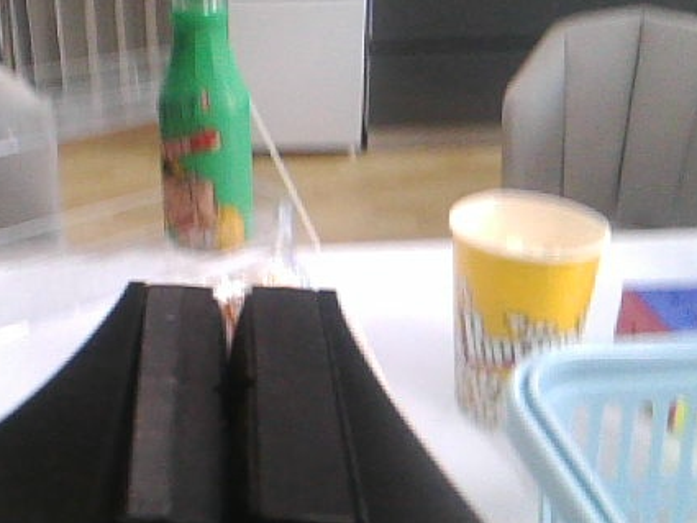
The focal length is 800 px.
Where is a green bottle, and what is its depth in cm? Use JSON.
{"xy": [204, 102], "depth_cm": 51.4}
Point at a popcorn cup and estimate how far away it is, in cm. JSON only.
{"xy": [517, 261], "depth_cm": 59.8}
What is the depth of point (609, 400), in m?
0.458
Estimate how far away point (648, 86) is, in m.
1.692
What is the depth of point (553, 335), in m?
0.622
